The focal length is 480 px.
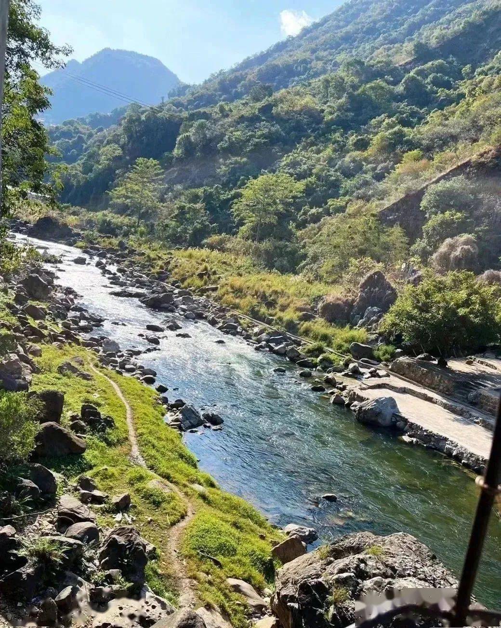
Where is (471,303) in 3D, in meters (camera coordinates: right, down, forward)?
(9.86, -0.46, 21.56)

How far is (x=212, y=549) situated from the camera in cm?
882

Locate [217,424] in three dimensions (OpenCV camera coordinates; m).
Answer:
(-1.11, 3.77, 16.48)

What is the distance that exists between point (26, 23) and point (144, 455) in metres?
11.0

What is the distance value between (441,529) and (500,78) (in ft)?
194

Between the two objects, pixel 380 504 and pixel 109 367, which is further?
pixel 109 367

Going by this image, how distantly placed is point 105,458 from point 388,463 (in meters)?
9.26

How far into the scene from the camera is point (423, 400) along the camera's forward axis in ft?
68.6

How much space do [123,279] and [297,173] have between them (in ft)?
123

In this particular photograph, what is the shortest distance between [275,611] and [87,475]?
4394 millimetres

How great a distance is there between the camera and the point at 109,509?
8.61 metres

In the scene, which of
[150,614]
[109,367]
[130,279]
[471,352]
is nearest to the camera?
[150,614]

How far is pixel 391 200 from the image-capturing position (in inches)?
1817

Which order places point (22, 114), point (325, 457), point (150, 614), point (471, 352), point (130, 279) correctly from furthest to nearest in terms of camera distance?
point (130, 279), point (471, 352), point (325, 457), point (22, 114), point (150, 614)

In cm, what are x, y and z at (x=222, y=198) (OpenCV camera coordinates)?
(-392, -1606, 6725)

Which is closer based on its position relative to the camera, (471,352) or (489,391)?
(489,391)

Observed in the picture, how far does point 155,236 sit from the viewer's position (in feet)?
190

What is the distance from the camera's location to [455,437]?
17.0 m

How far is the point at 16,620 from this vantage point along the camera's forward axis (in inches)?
212

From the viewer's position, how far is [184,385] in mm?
19672

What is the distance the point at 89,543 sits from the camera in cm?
705

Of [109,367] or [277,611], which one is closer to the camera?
[277,611]

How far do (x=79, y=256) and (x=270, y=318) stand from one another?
22.2m
